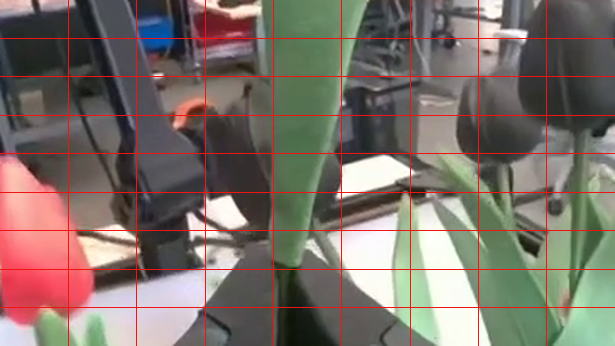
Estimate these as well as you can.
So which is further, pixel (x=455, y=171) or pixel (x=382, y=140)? Pixel (x=382, y=140) is further.
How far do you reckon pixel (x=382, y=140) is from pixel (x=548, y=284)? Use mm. Roughly 2219 mm.
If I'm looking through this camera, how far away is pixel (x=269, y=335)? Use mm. It's 69 mm away.
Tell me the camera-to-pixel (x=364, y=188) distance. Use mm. 749 mm, roughly.
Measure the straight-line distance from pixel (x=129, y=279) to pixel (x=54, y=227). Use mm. approx 472 mm
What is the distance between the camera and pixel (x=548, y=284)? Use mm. Roughly 189 mm.
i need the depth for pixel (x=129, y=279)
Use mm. The depth is 583 mm.
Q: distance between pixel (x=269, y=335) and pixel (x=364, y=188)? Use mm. I'd say 684 mm.
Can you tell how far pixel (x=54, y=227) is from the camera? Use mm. About 141 mm.
